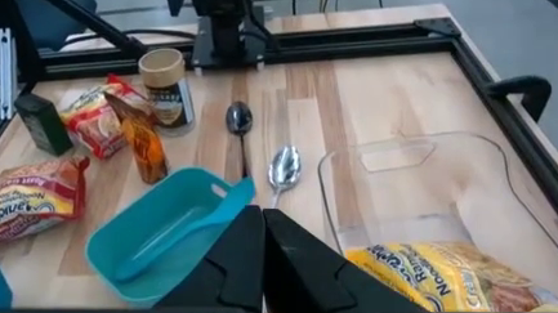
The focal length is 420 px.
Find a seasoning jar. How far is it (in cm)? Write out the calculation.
Pixel: (163, 72)
Edges: (158, 49), (175, 136)
Apparent span = √((175 - 158)² + (136 - 49)²) = 89 px
Actual span ≈ 12.4 cm
Depth = focal length · actual span / apparent span = 420 · 12.4 / 89 = 58.5 cm
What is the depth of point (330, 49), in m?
0.709
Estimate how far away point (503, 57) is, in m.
2.106
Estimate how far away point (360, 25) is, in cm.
78.8
